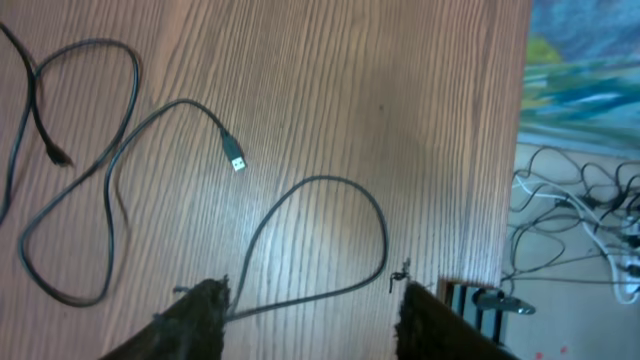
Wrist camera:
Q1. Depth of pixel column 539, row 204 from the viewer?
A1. 95.3 centimetres

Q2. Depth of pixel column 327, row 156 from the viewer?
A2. 36.7 centimetres

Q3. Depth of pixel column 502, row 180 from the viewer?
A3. 36.4 centimetres

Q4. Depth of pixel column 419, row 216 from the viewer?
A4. 36.1 centimetres

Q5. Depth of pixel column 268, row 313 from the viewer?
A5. 35.4 centimetres

